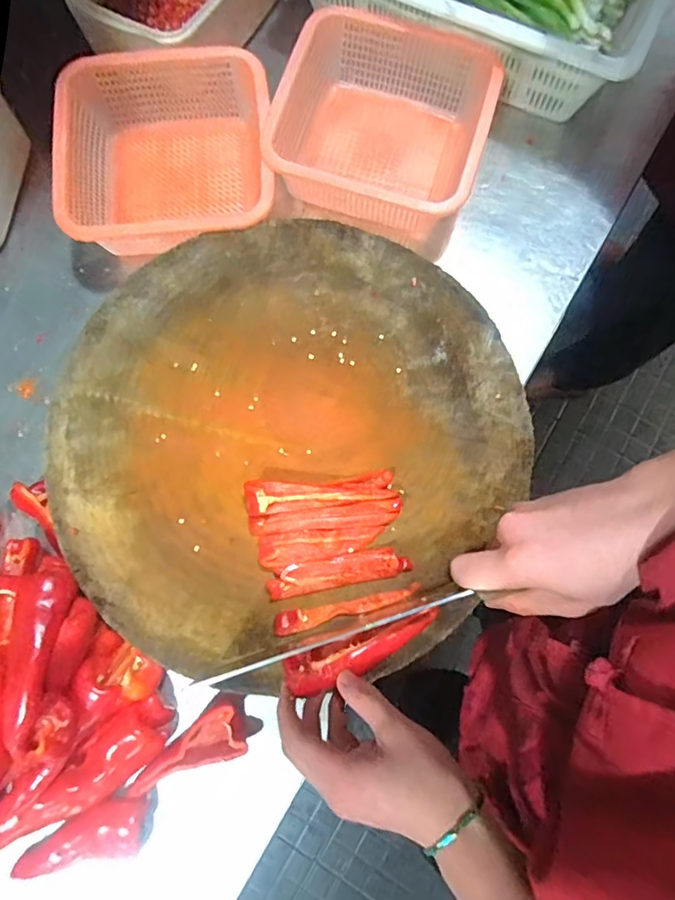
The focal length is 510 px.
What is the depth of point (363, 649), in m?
0.39
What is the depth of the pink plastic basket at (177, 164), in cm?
53.3
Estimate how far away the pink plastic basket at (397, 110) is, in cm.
54.1
